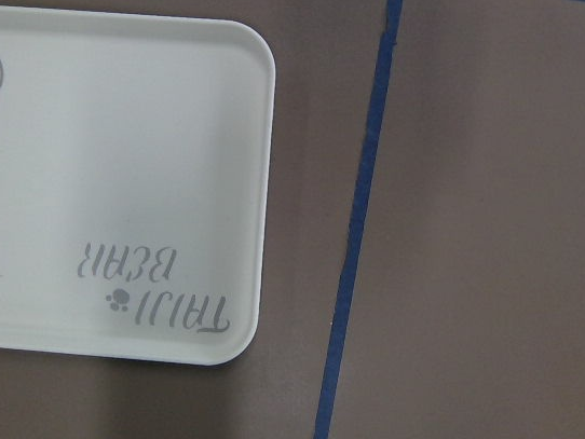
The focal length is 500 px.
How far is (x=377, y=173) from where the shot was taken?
332 mm

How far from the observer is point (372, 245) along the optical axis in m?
0.335

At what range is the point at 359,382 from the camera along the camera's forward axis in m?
0.342

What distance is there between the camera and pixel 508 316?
1.111 feet

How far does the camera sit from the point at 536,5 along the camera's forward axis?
32.3 cm

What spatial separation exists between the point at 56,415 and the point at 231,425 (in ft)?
0.395

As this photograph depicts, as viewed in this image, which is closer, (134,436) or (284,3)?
(284,3)

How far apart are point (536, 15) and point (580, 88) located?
0.183 feet

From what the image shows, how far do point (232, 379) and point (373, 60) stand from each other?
234 millimetres

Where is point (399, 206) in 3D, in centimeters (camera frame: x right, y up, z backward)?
(7.1, 0.9, -33.3)

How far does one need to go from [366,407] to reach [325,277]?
0.305 ft

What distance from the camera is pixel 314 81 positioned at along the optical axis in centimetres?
32.7

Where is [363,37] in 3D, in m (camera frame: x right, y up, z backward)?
(0.046, 0.120, -0.325)

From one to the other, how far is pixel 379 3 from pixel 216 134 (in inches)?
5.40

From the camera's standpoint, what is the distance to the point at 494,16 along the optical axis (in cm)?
32.4

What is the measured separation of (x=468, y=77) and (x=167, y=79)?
19.9cm

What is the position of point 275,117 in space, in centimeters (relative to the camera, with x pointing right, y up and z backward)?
(-1.1, 6.8, -32.9)

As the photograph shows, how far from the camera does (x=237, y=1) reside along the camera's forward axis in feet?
1.062

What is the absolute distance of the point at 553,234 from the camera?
13.16 inches
